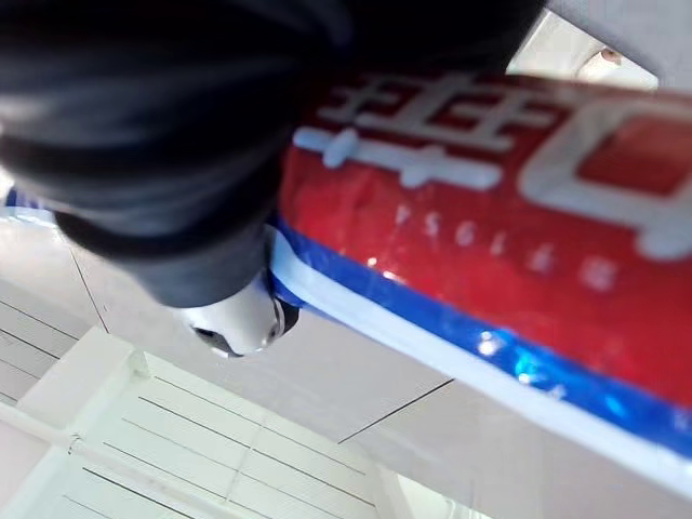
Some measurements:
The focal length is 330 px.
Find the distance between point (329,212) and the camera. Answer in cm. ~6 cm.
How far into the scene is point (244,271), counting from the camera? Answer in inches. ~3 in.
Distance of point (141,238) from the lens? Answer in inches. ~2 in.
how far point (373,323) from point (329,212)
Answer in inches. ~1 in.
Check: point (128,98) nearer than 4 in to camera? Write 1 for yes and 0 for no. 1
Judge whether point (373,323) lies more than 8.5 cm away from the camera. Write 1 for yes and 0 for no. 0
